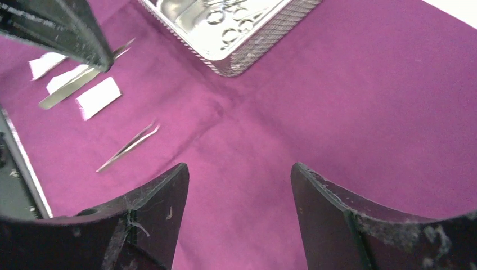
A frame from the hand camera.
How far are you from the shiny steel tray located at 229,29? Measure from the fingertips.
about 29.9 centimetres

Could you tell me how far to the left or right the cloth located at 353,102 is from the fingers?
right 14.7 centimetres

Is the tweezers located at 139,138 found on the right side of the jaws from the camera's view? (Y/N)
N

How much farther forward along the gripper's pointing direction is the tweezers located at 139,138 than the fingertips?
about 15.1 centimetres

